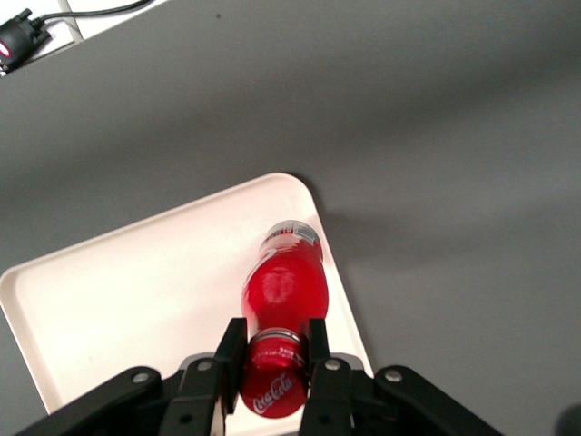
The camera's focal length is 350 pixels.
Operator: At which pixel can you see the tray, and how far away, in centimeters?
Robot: (137,300), 37 centimeters
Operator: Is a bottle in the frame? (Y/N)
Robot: Y
